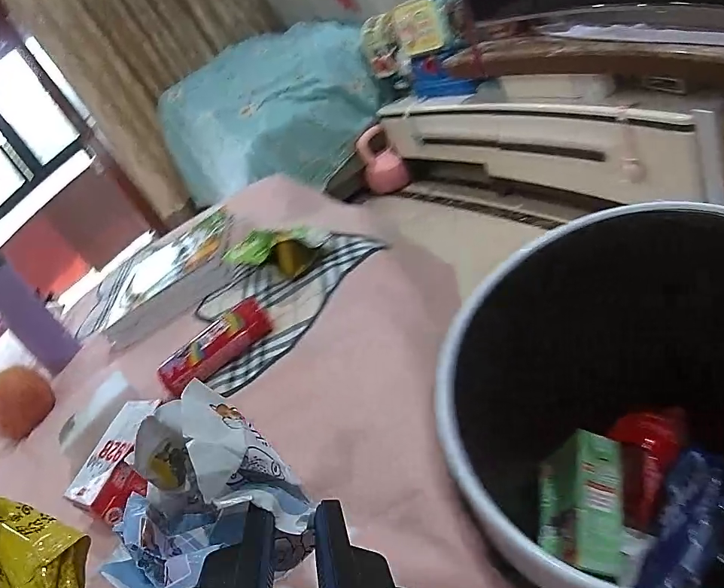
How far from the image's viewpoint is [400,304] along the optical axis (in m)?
0.29

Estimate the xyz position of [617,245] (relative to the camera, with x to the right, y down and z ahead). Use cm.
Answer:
(13.8, -3.2, 22.4)

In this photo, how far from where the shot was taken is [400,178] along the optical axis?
68.28 inches

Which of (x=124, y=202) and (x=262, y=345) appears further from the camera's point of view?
(x=124, y=202)

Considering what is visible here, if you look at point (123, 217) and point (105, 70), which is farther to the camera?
point (123, 217)

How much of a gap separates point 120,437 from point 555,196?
1.23 m

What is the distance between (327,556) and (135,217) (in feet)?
13.07

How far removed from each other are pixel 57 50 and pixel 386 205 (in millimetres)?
1861

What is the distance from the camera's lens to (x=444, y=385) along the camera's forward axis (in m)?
0.18

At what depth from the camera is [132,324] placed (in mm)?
441

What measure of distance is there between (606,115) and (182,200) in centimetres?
210.8

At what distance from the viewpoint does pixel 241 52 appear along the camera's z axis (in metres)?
1.98

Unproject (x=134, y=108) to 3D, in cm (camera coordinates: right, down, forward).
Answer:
(-111.7, -103.3, 208.5)

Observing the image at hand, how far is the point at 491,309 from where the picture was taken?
215mm

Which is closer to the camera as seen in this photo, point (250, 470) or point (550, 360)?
point (250, 470)

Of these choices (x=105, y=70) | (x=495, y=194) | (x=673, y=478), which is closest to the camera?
(x=673, y=478)

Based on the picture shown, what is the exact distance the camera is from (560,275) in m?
0.23

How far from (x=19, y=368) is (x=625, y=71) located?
115.6 centimetres

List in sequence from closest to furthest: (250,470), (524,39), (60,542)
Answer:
1. (250,470)
2. (60,542)
3. (524,39)

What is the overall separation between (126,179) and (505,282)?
2.58m

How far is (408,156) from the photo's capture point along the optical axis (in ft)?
5.50

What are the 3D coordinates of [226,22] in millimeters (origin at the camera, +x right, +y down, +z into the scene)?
(-664, -1563, 2202)

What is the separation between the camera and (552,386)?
0.788 feet
